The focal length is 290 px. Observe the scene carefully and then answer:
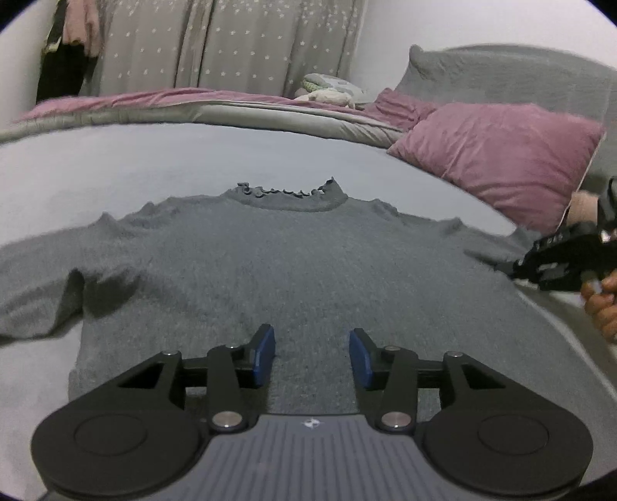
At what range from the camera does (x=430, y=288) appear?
23.7cm

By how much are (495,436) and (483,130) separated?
0.825 metres

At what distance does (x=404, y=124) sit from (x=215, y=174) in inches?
40.04

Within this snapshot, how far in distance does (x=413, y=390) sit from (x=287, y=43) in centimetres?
253.6

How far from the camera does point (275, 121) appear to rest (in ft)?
2.827

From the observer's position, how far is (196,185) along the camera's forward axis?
34.3 centimetres

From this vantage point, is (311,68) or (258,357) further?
(311,68)

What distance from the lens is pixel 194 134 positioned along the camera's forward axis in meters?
0.641

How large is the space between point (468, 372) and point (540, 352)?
0.604 ft

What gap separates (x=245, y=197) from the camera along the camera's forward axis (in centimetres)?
32.7

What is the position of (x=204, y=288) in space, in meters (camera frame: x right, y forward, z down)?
(-0.071, 0.183, 0.015)

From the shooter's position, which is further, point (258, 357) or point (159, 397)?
point (258, 357)

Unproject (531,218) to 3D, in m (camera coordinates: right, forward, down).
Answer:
(0.492, 0.494, -0.105)

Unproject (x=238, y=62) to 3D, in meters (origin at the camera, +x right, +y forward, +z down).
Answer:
(-0.568, 1.797, -1.602)

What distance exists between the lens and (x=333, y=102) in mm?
1021

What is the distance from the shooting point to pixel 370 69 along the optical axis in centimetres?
187.7

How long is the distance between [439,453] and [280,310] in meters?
0.147

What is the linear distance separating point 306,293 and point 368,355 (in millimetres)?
100

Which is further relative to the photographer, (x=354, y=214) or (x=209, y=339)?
(x=354, y=214)

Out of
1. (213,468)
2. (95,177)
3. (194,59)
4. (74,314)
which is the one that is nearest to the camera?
(213,468)

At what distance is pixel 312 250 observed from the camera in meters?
0.253

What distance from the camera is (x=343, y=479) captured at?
41 mm

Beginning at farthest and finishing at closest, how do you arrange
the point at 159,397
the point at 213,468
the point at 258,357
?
the point at 258,357
the point at 159,397
the point at 213,468
